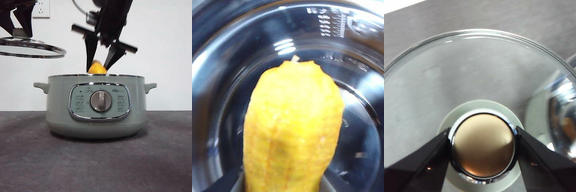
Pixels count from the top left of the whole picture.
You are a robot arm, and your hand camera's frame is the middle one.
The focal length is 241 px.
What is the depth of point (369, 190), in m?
0.233
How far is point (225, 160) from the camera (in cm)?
23.8
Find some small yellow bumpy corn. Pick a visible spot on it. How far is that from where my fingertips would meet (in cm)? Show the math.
Where the fingertips would meet: pixel (285, 177), depth: about 12.3 cm
Small yellow bumpy corn: pixel (290, 147), depth: about 9.1 cm
Ahead = object depth - fingertip depth = 9.1 - 12.3 = -3.2 cm
Right of the fingertips: about 0.2 cm
Down from the fingertips: about -1.9 cm
Straight-line distance = sqrt(ahead^2 + right^2 + down^2) = sqrt((-3.2)^2 + 0.2^2 + (-1.9)^2) = 3.7 cm
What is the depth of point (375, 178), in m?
0.233
